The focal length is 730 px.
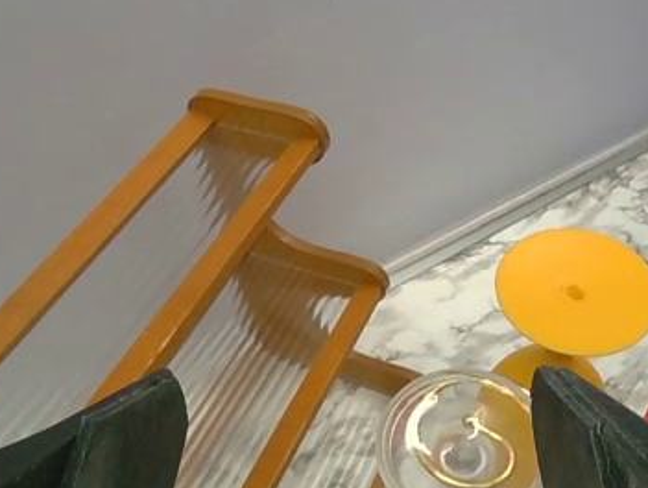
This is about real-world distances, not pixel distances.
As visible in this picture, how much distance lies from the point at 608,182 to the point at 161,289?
0.566 metres

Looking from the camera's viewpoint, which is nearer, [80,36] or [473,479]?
[473,479]

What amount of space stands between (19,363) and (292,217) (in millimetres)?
331

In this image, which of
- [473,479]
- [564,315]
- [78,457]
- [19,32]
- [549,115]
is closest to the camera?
[78,457]

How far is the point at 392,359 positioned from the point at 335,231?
0.469 ft

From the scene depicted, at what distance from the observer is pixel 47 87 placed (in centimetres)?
51.0

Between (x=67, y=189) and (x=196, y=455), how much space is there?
0.875 ft

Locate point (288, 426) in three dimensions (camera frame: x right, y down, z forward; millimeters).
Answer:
(-24, 127, 501)

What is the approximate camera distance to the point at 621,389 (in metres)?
0.672

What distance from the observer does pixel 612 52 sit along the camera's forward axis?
0.820 m

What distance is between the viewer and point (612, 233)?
0.818 meters

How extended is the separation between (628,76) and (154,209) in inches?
24.07

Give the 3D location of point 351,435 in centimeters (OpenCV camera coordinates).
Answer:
(2.6, 17.8, 66.7)

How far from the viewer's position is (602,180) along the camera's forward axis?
34.70 inches

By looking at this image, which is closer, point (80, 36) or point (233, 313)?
point (80, 36)

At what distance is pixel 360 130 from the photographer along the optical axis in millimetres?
687

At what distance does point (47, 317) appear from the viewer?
1.426ft

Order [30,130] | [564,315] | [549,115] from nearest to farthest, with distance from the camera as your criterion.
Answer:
[564,315], [30,130], [549,115]

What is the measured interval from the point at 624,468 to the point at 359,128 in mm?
610

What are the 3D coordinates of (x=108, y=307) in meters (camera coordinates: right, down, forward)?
(-0.174, 0.053, 0.603)

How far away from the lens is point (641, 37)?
83.1 cm

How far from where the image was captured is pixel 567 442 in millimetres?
117
